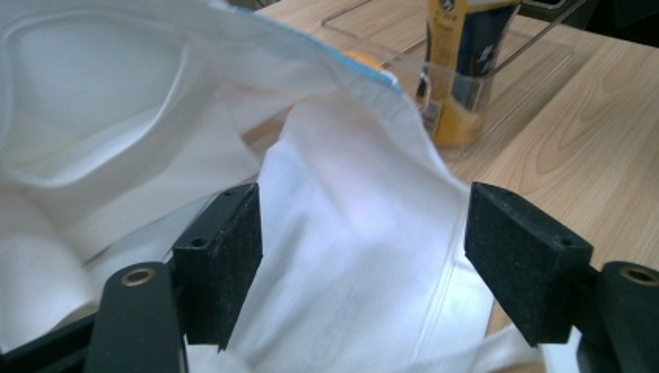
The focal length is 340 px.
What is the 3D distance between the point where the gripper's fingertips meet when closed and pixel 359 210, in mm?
89

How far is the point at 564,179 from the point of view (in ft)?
0.849

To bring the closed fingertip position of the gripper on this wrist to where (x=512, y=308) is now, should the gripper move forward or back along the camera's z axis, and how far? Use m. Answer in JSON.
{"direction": "back", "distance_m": 0.034}

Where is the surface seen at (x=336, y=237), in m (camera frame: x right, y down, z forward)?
(0.003, 0.027, 0.184)

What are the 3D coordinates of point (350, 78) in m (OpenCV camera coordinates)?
(0.011, -0.058, 0.181)

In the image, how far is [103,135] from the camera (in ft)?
0.701

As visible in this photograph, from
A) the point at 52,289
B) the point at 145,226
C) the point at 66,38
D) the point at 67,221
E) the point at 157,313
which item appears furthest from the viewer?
the point at 145,226

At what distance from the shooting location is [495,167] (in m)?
0.273

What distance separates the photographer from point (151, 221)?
233mm

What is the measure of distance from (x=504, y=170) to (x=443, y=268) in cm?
11.1

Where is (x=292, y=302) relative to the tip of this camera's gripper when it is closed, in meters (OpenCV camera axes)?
(-0.028, 0.051, 0.057)

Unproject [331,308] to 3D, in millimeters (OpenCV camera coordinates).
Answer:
(1, 64, 178)

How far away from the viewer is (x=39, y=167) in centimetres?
19.5

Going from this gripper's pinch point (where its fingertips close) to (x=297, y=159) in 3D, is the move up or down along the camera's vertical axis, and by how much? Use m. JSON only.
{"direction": "up", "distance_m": 0.024}

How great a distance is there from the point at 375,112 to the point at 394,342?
12.8 centimetres

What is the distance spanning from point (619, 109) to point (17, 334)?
1.446 ft

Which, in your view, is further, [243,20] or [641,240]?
[641,240]

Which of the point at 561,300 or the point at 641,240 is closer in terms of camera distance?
the point at 561,300

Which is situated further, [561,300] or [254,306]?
[254,306]

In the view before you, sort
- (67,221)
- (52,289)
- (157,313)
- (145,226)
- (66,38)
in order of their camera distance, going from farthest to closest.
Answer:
(145,226) > (67,221) > (66,38) > (52,289) > (157,313)

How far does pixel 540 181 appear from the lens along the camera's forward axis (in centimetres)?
25.9

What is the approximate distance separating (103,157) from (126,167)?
0.014 meters

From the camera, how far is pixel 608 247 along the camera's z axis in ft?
0.714

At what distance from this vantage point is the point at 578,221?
0.233 m

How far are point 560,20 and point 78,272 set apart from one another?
492 mm

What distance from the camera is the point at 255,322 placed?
161 mm

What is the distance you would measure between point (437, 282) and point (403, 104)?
0.109 m
